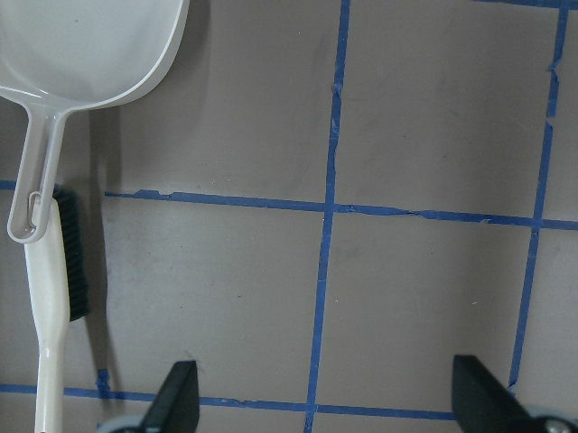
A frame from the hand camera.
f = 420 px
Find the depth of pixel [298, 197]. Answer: I'd estimate 18.4 inches.
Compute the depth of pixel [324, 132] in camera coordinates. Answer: 18.0 inches from the camera.
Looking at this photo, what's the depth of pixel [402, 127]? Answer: 18.0 inches.
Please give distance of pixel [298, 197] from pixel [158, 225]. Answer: approx 6.3 inches
